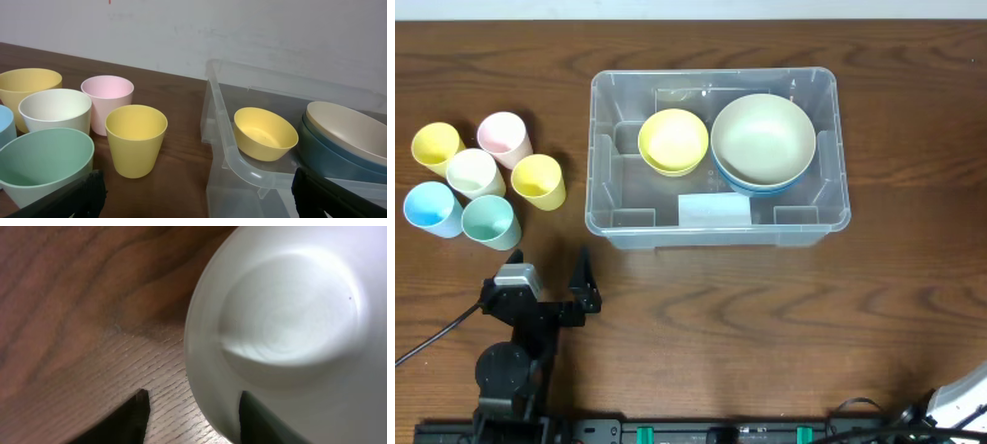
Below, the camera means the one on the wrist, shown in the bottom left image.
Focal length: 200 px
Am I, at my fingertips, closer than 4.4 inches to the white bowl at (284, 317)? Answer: yes
